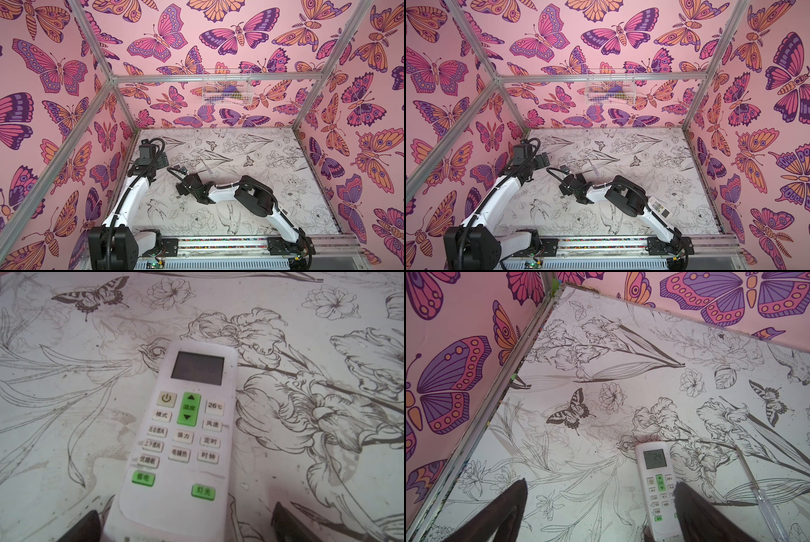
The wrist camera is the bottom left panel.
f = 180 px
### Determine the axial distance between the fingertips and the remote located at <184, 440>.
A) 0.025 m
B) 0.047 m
A)

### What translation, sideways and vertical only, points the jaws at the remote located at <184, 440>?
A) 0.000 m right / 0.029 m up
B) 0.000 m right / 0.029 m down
A)

